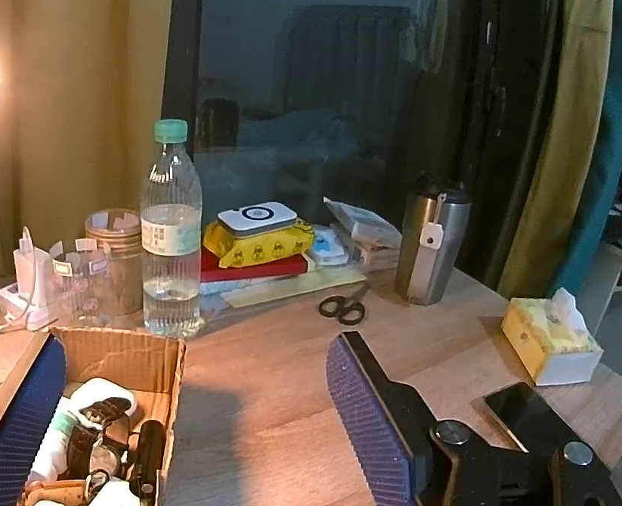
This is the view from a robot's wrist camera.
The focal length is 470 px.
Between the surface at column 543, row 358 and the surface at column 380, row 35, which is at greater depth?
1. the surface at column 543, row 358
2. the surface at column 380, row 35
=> 2
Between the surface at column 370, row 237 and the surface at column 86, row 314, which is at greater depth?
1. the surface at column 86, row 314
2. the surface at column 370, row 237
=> 2
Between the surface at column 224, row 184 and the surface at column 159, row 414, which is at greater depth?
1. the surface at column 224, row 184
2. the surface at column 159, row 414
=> 1
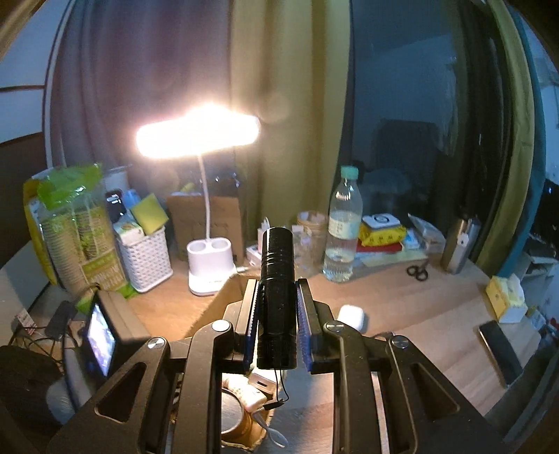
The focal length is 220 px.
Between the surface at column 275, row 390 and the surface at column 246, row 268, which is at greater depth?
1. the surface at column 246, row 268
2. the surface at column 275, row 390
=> 1
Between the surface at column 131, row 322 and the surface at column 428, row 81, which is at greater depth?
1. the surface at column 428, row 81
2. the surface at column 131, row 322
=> 1
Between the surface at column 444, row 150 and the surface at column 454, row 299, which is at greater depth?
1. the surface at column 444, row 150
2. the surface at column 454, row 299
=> 1
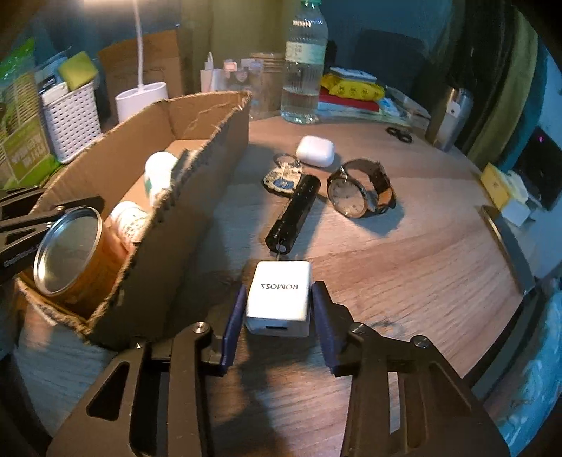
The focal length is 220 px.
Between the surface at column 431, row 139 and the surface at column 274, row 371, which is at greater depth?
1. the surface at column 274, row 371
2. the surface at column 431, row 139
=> 2
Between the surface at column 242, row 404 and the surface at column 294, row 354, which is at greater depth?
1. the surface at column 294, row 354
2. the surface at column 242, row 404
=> 1
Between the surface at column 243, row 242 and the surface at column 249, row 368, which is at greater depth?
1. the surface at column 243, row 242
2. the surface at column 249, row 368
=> 1
